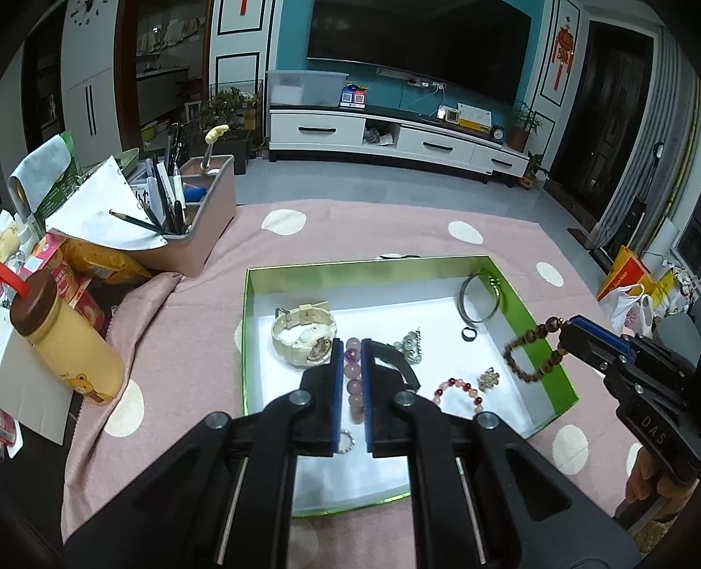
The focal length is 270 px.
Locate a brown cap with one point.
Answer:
[34,305]

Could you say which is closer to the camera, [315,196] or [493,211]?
[315,196]

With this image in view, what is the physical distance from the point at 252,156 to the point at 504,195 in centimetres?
193.3

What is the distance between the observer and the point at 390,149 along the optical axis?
165.9 cm

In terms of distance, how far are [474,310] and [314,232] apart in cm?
25.7

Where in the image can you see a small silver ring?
(345,440)

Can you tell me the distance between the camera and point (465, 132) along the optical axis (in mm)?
1599

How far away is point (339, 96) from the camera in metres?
1.39

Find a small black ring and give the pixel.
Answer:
(469,335)

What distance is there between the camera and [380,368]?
3.78 inches

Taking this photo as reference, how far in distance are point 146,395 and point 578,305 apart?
66.2cm

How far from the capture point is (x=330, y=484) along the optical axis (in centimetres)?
17.2

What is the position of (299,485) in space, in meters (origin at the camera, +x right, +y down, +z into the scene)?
(-0.041, 0.169, 0.167)

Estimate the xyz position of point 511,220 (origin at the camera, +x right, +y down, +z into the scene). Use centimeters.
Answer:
(37.0, -13.1, 52.9)

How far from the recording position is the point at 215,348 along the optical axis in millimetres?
248

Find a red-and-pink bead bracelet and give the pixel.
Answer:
(460, 390)

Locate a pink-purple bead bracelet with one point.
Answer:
(354, 385)

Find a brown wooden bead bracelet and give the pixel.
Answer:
[530, 350]

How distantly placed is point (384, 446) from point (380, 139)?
1.88 m

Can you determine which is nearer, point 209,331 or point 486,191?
point 209,331

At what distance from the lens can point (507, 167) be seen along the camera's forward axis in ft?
5.91

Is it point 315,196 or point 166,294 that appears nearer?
point 166,294

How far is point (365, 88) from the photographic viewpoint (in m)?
1.48
